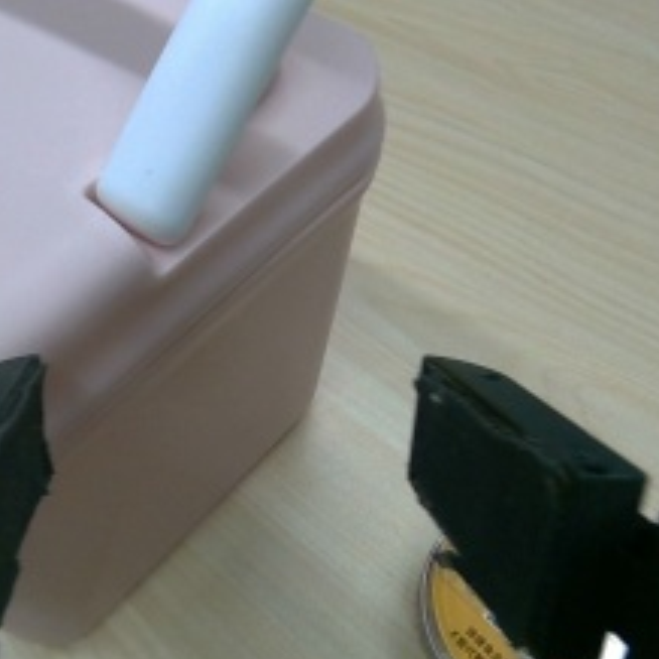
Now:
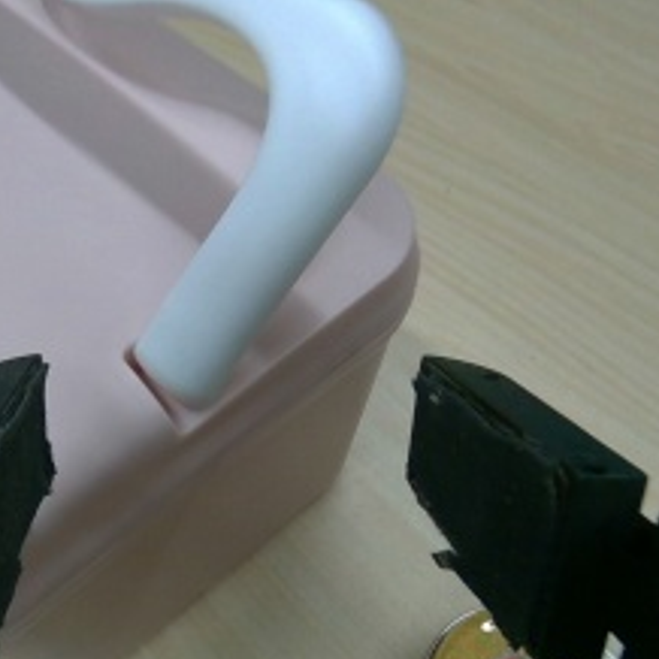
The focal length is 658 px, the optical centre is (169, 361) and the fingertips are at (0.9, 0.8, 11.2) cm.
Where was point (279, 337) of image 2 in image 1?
[249, 174]
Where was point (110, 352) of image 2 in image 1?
[68, 194]
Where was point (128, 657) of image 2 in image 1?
[109, 614]
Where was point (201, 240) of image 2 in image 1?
[149, 71]
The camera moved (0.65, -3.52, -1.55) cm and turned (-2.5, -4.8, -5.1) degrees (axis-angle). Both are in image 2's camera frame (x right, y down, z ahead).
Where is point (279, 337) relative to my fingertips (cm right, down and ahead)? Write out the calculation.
Match in image 1: (249, 174)
Lens distortion: small
With the camera's turn undone = (249, 174) rotated by (2.5, 4.8, 5.1) degrees = (325, 150)
Shift in y = 150 - 337 = -187 px
Pixels from centre = 150 - 361 = -211 px
Depth = (focal length * move down - pixels from centre * move ahead) / shift = (658 * (-3.52) - (-211) * (-1.55)) / (-187) = (-2316.16 - 327.05) / (-187) = -2643.21 / (-187) = 14.1 cm
Right of the camera = (x - centre x) * depth / focal length = (279 - 169) * 14.1 / 658 = 2.4 cm
Down from the camera = (y - centre y) * depth / focal length = (337 - 361) * 14.1 / 658 = -0.5 cm
Offset = (right, down, depth) - fingertips = (2.4, -0.5, 14.1) - (0.9, 0.8, 11.2) = (1.5, -1.3, 2.9) cm
Between the fingers? no
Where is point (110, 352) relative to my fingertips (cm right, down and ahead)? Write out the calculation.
Match in image 1: (68, 194)
Lens distortion: small
With the camera's turn undone = (68, 194) rotated by (2.5, 4.8, 5.1) degrees = (139, 159)
Shift in y = 159 - 352 = -193 px
Pixels from centre = 159 - 361 = -202 px
Depth = (focal length * move down - pixels from centre * move ahead) / shift = (658 * (-3.52) - (-202) * (-1.55)) / (-193) = (-2316.16 - 313.1) / (-193) = -2629.26 / (-193) = 13.6 cm
Right of the camera = (x - centre x) * depth / focal length = (110 - 169) * 13.6 / 658 = -1.2 cm
Down from the camera = (y - centre y) * depth / focal length = (352 - 361) * 13.6 / 658 = -0.2 cm
Offset = (right, down, depth) - fingertips = (-1.2, -0.2, 13.6) - (0.9, 0.8, 11.2) = (-2.1, -1.0, 2.4) cm
Between the fingers? no
